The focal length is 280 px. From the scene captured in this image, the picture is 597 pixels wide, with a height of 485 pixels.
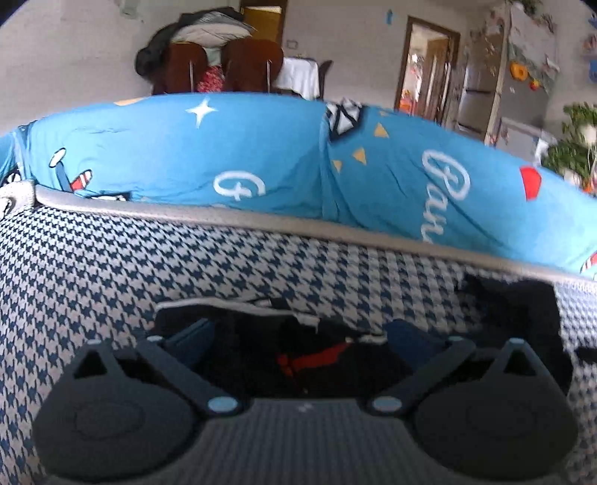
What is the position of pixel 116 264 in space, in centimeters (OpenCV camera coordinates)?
(-22.0, 0.8, 27.2)

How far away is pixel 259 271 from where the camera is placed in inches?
11.58

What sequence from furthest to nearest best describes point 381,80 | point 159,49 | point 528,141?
point 381,80, point 528,141, point 159,49

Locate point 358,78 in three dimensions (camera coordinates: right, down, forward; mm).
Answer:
(748, -2497, 3268)

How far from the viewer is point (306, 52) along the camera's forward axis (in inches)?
123.47

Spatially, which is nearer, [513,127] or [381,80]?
[513,127]

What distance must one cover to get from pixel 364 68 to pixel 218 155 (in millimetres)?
3887

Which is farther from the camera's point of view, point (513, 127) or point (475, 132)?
point (475, 132)

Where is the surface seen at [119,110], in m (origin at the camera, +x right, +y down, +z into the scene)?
(-0.313, -0.247, 0.344)

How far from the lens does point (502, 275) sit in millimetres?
340

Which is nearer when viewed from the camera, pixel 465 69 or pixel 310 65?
pixel 310 65

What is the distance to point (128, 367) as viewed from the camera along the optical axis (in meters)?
0.07

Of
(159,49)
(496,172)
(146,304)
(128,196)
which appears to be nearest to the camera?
(146,304)

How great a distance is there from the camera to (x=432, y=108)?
3492mm

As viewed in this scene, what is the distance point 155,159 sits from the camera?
364 millimetres

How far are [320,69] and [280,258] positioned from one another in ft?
6.33

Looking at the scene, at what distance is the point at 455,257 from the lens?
1.153 ft

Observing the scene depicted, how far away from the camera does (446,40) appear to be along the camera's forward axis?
284.5cm

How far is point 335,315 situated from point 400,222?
0.601 ft

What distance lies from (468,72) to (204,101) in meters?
2.70

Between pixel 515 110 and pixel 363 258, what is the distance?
2.27 metres

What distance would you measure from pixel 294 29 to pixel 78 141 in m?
3.96

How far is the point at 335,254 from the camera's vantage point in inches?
13.09
